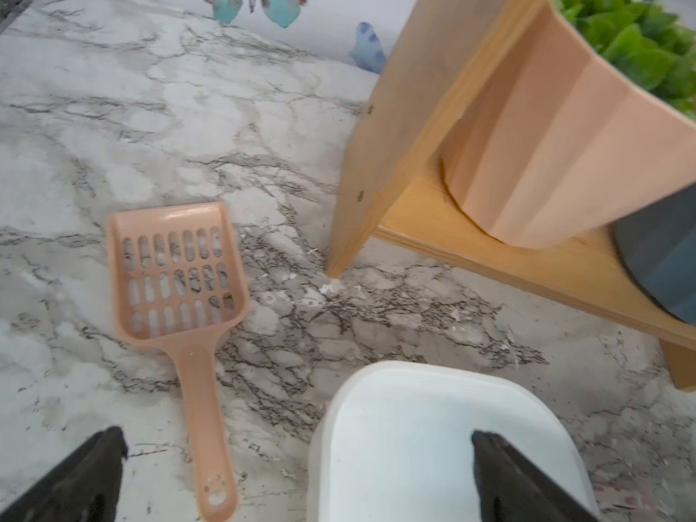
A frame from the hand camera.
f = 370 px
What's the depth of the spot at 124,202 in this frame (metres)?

About 0.270 metres.

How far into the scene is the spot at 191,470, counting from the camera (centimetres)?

About 21.5 centimetres.

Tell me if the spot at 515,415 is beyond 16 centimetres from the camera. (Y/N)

Y.

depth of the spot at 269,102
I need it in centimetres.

About 38.6 centimetres.

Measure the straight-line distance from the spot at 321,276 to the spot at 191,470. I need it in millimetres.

About 160 millimetres.

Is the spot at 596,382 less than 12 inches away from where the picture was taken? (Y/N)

N.

